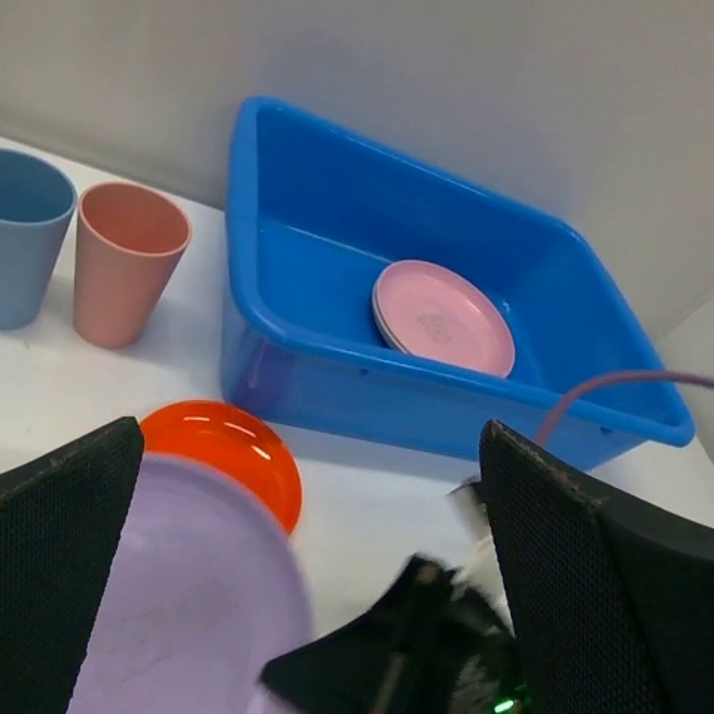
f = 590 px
Of the orange plate seen at 208,432 and the lavender plate seen at 206,601, the object located closer to the end-effector's fingertips is the lavender plate.
To avoid the blue cup, the gripper should sidestep right.
Vertical direction of the blue cup from the orange plate seen at 208,432 in the frame: up
